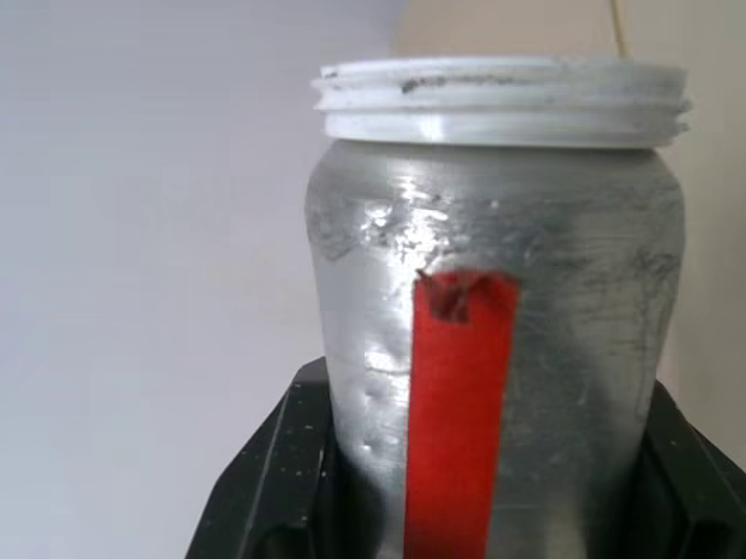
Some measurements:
**A person stands in front of the camera, facing it. Which of their hands, right or left, is nearer to the silver-grey jar?**
left

**Sweeping your eyes across from the left edge, would the lid be seen before or after the midpoint?**
after

**Which side of the silver-grey jar would you tap to send it toward the middle of the picture, right or left?**
right

**Suppose the lid gets flicked horizontally so it leaves the picture as soon as possible. Does it go left or right?**
right

